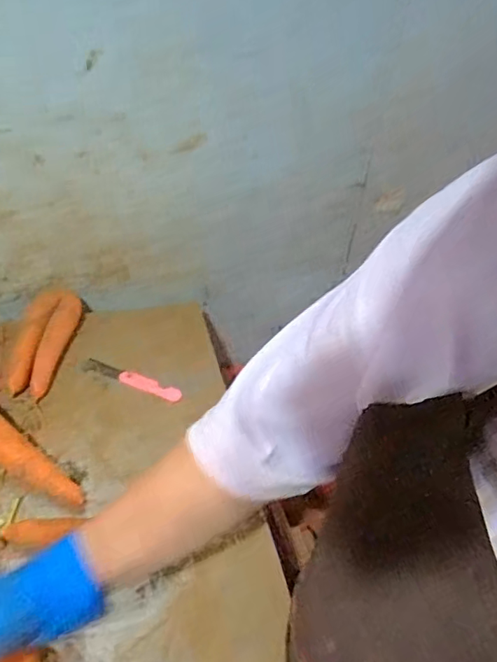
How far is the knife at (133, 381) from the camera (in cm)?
72.4
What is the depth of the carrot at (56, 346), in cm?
73.9
